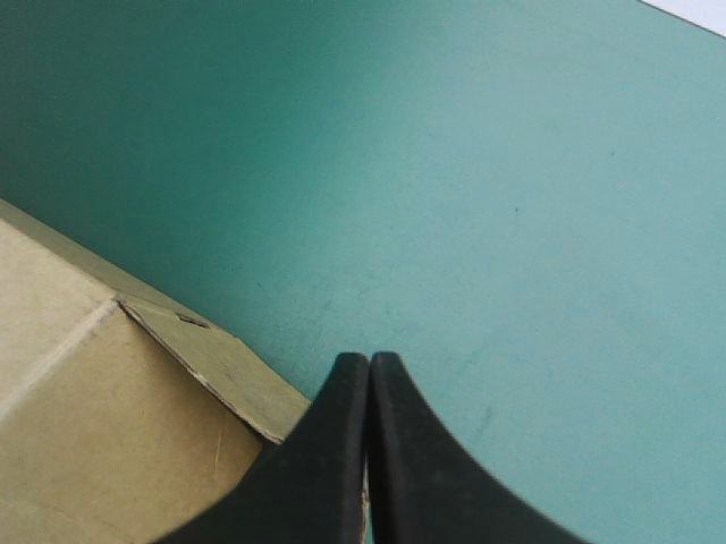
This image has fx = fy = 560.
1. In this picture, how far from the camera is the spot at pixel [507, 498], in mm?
70 mm
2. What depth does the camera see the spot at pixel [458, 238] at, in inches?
15.7 in
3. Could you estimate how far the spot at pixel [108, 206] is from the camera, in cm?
39.9 cm
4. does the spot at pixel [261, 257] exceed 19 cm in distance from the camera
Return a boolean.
true
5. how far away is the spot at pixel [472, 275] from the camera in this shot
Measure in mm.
393 mm
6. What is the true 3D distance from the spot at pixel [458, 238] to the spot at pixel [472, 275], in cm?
2.8 cm
